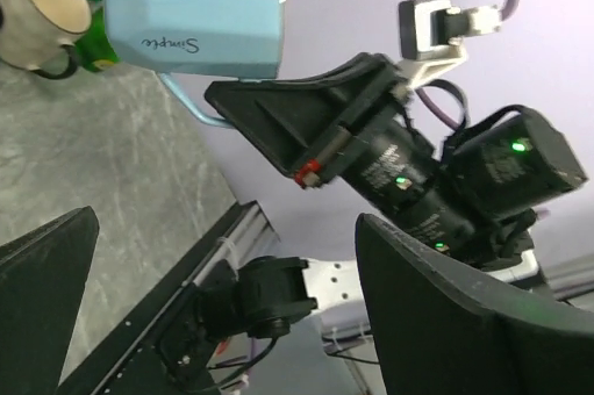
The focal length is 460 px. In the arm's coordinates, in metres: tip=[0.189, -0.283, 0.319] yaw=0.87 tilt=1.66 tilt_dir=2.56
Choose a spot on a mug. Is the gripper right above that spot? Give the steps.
Mug: at (47, 7)
Going straight down, the gripper lands: left of the picture
Error right in the picture ~ -0.056 m, ignoring height (the point only appears right of the landing spot because of the viewpoint)
Error up in the picture ~ 0.345 m
Picture right, in the arm's axes = (cos(yaw), sin(yaw)) = (cos(0.87), sin(0.87)) = (0.645, 0.764)
Picture up, in the arm's axes = (-sin(yaw), cos(yaw)) = (-0.764, 0.645)
Move = error right * picture right + error up * picture up = -0.056 * (0.645, 0.764) + 0.345 * (-0.764, 0.645) = (-0.300, 0.180) m
New position = tip + move = (0.189, -0.283) + (-0.300, 0.180) = (-0.111, -0.103) m
Length of the move = sqrt((-0.300)**2 + 0.180**2) = 0.350 m
Lined up (within 0.02 m)? 0.350 >= 0.02, so no
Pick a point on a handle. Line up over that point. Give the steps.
Handle: at (70, 48)
Going straight down, the gripper lands: left of the picture
Error right in the picture ~ -0.014 m, ignoring height (the point only appears right of the landing spot because of the viewpoint)
Error up in the picture ~ 0.332 m
Picture right, in the arm's axes = (cos(yaw), sin(yaw)) = (cos(0.87), sin(0.87)) = (0.645, 0.764)
Picture up, in the arm's axes = (-sin(yaw), cos(yaw)) = (-0.764, 0.645)
Move = error right * picture right + error up * picture up = -0.014 * (0.645, 0.764) + 0.332 * (-0.764, 0.645) = (-0.263, 0.203) m
New position = tip + move = (0.189, -0.283) + (-0.263, 0.203) = (-0.074, -0.080) m
Length of the move = sqrt((-0.263)**2 + 0.203**2) = 0.332 m
Lined up before the move (within 0.02 m)? 0.332 >= 0.02, so no
